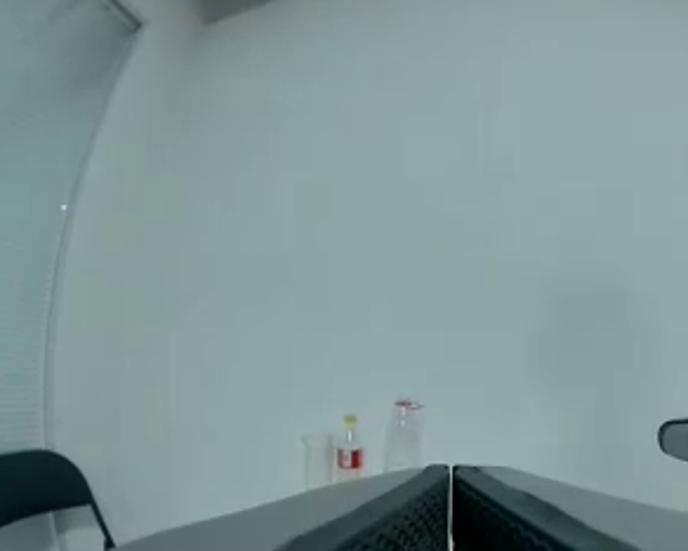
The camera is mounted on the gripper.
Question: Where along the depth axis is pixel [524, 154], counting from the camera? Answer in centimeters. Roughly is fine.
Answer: about 90 cm

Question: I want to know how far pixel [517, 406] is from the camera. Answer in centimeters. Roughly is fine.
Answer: about 75 cm

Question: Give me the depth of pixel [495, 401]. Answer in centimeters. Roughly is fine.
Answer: about 77 cm

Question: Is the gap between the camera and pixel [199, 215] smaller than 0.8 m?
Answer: nope

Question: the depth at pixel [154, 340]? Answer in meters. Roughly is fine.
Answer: about 1.26 m

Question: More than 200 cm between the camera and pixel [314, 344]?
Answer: nope

